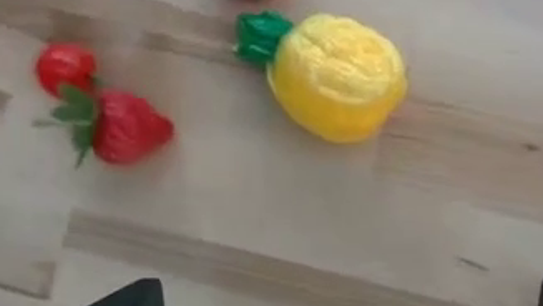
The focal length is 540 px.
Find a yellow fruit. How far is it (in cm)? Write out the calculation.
Location: (336, 75)
Endpoints: (286, 37), (387, 117)
Size in the image = sqrt((387 - 286)^2 + (117 - 37)^2) = 129 px
Physical size ≈ 5.1 cm
Distance = focal length * physical size / size in the image = 540 * 5.1 / 129 = 21.3 cm
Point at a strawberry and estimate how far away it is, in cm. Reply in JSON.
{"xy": [125, 128], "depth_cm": 22.3}
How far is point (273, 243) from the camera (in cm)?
24.4
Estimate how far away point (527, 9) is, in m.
0.254
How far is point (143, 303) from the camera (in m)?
0.093
